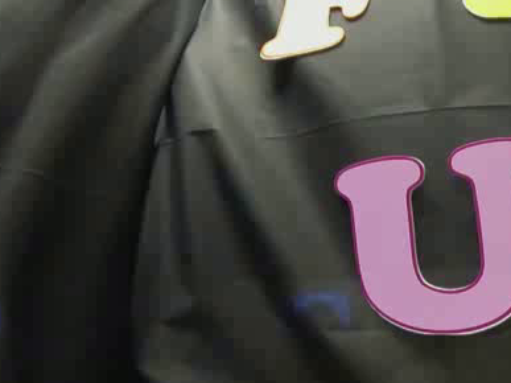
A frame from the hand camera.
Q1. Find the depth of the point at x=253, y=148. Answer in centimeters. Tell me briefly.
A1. The distance between the lens and the point at x=253, y=148 is 82.3 cm.

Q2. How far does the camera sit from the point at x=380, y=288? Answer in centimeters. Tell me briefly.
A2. The point at x=380, y=288 appears at a camera distance of 63.6 cm.

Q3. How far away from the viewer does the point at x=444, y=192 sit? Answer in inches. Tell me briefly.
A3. From the lens, the point at x=444, y=192 is about 23.9 in away.

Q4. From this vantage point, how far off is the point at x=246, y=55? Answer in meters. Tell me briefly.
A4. Looking through the camera, the point at x=246, y=55 is about 0.896 m away.

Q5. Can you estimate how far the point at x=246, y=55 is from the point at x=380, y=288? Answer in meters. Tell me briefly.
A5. The distance separating the point at x=380, y=288 and the point at x=246, y=55 is roughly 0.618 m.

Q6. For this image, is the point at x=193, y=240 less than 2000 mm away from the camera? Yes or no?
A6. yes

